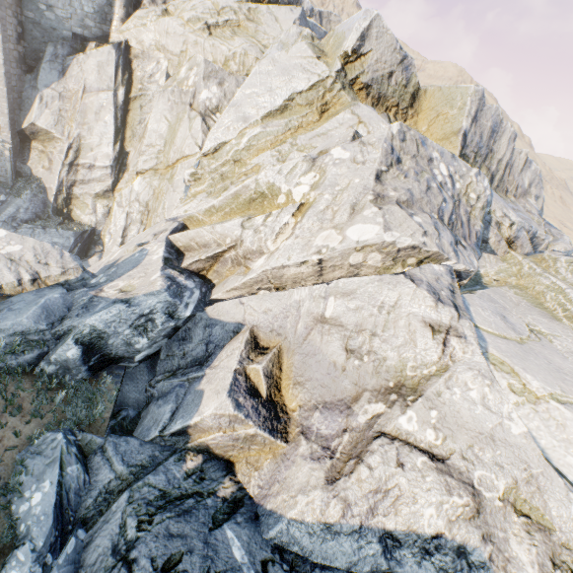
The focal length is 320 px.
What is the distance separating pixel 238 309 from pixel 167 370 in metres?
2.54

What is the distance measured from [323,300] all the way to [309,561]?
14.1 ft

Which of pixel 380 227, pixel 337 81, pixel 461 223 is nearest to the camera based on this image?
pixel 380 227

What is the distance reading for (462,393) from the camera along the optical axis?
16.0 feet

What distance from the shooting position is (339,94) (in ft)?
50.0

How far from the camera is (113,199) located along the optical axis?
2237cm

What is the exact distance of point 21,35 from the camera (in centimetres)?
2209

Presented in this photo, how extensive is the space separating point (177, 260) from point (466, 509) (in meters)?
9.31

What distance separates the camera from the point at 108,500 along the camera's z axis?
5321mm

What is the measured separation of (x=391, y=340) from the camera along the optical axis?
586 cm

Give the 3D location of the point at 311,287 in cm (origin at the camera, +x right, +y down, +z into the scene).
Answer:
(56, 1, 721)

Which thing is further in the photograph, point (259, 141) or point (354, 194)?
point (259, 141)

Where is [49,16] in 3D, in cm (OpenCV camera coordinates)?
(-1689, -1931, 2218)

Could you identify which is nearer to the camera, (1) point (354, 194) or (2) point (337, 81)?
(1) point (354, 194)

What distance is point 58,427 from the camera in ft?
21.4

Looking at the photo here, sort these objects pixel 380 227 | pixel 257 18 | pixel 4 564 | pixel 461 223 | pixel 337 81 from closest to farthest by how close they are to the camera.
1. pixel 4 564
2. pixel 380 227
3. pixel 461 223
4. pixel 337 81
5. pixel 257 18

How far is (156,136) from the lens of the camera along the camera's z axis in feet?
62.0

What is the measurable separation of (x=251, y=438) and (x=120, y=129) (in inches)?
960

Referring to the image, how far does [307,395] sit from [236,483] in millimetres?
1889

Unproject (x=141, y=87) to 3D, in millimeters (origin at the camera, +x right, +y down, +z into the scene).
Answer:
(-10399, -14314, 22375)

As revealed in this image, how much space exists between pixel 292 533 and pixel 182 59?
2643 cm

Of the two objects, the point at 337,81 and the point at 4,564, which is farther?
the point at 337,81

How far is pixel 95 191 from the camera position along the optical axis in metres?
22.4
